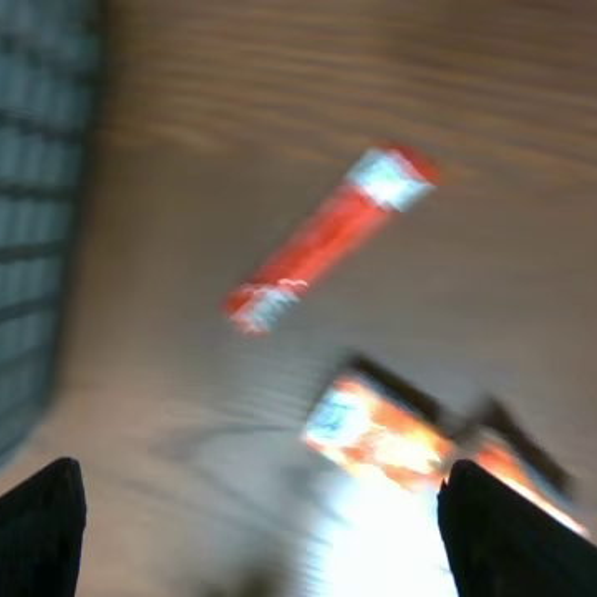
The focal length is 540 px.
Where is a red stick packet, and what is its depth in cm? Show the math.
Position in the image: (392, 176)
Opposite edges: (229, 316), (418, 154)
Span in pixels = sqrt((418 - 229)^2 + (316 - 154)^2) = 249 px
Real span ≈ 16.2 cm
Distance from the camera = focal length * real span / span in pixels = 540 * 16.2 / 249 = 35.1 cm
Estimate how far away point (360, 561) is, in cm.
37.6
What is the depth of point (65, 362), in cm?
42.0
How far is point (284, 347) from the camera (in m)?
0.373
